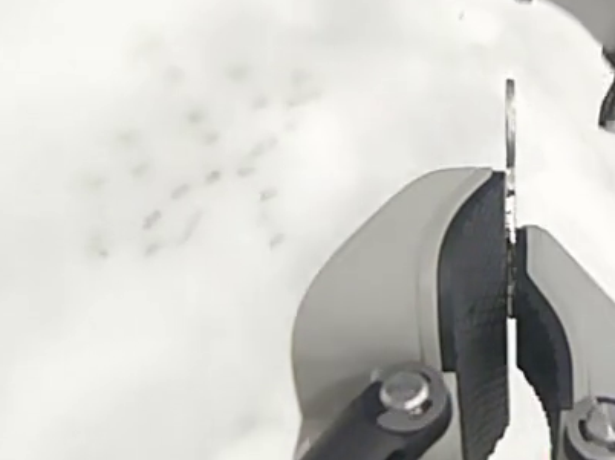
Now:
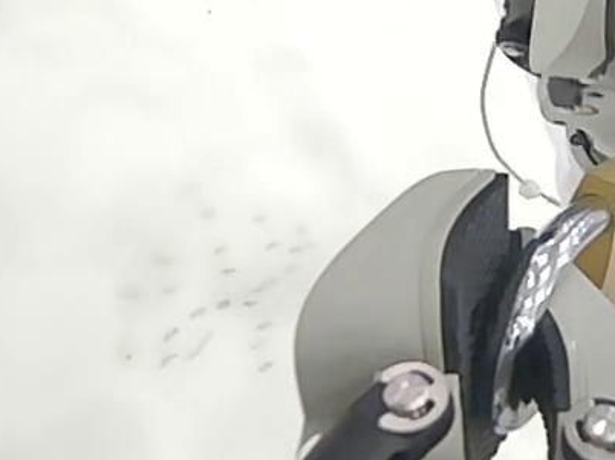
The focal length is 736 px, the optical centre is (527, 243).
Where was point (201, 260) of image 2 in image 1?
[175, 131]
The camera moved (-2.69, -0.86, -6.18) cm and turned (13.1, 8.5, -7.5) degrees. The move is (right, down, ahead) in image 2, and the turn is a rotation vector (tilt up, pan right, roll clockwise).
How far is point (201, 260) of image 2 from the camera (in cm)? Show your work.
Match in image 1: (175, 131)
Lens distortion: small
Corrected for the turn = (175, 131) rotated by (-13.1, -8.5, 7.5) degrees = (45, 242)
Shift in x = 45 − 201 = -156 px
Pixels from centre = 45 − 527 = -482 px
Depth = (focal length × move right − pixels from centre × move ahead) ÷ shift = (736 × (-2.69) − (-482) × (-6.18)) ÷ (-156) = (-1979.84 − 2978.76) ÷ (-156) = -4958.6 ÷ (-156) = 31.8 cm
